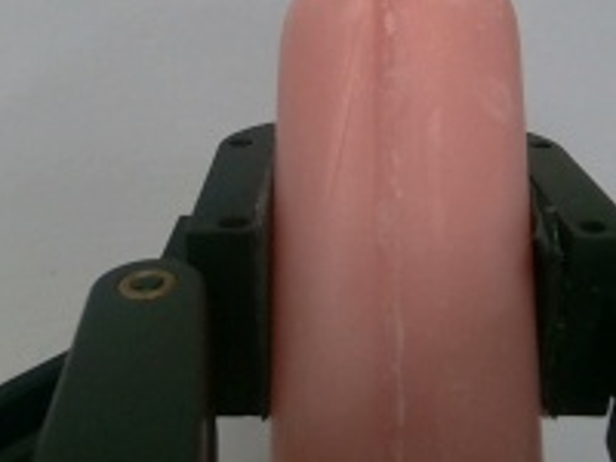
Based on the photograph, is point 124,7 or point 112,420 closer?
point 112,420

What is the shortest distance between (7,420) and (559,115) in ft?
0.51

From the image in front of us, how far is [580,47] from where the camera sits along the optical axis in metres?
0.19

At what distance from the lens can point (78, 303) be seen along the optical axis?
15.9 centimetres

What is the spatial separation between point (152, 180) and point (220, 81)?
32mm

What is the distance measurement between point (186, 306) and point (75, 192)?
10.3cm

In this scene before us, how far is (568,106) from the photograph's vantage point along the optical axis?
18.1 cm

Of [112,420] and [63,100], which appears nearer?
[112,420]

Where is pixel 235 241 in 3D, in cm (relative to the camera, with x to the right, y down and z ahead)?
(-0.8, 0.1, 7.9)

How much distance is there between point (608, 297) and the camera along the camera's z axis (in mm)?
76

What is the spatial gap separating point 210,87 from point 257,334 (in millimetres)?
107

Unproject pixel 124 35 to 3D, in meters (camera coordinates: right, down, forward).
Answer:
(-0.048, -0.052, 0.178)

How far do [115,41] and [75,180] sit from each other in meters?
0.04

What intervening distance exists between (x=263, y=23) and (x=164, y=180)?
0.05 meters

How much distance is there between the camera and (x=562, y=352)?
0.08m

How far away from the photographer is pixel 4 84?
172mm

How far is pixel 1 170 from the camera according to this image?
0.17 meters

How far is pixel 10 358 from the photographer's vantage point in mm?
154

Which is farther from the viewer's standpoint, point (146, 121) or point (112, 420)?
point (146, 121)

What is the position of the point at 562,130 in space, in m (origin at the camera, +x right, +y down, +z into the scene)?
(0.070, -0.027, 0.179)

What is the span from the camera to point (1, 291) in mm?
158
